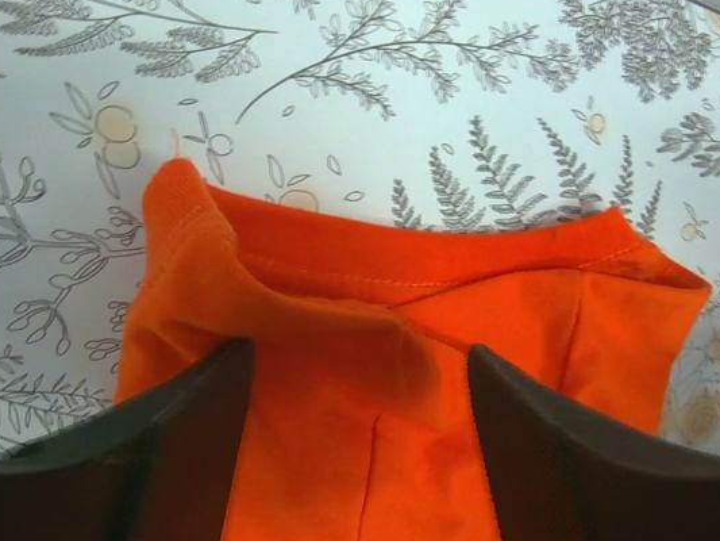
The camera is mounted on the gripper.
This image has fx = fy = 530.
the surface at (215, 321) distance from lens: 13.4 centimeters
range to the surface at (401, 53): 17.7 centimeters
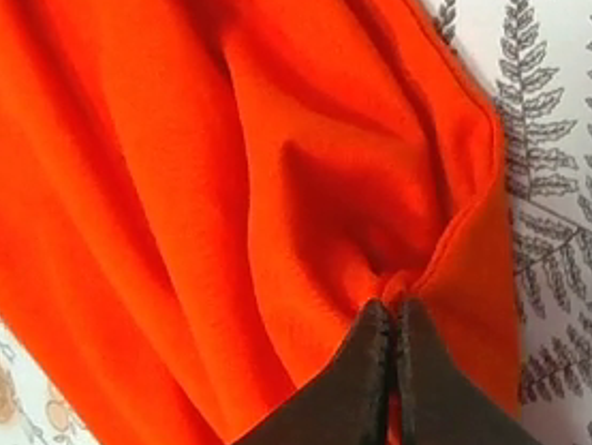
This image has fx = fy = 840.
the surface at (148, 50) distance from lens: 19.6 centimeters
range to the surface at (400, 67): 17.3 centimeters
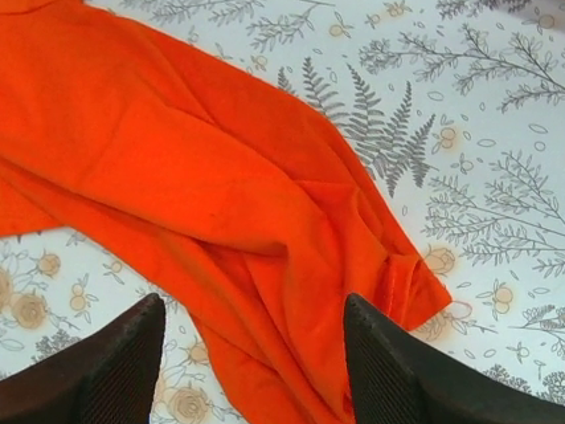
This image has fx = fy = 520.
the surface at (80, 372) distance from lens: 8.6 centimeters
range to the surface at (68, 317): 38.3 centimeters
